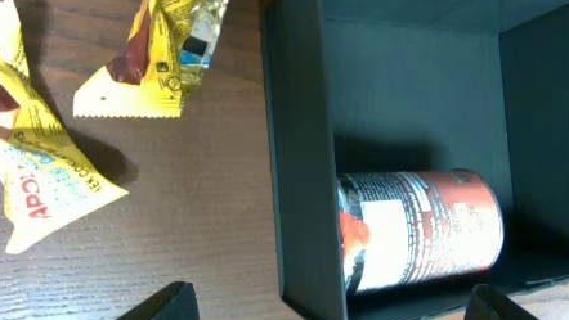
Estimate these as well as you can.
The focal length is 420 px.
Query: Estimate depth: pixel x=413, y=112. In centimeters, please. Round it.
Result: 29
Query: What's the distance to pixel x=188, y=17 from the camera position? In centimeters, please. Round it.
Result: 24
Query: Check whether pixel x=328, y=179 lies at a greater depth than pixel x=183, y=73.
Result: No
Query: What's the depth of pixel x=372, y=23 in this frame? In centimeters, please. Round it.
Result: 28
